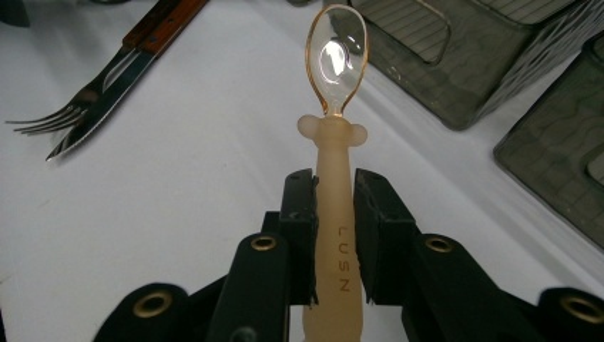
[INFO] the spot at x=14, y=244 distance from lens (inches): 7
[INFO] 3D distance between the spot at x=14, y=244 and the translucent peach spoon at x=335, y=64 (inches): 8
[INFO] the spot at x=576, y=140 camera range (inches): 6
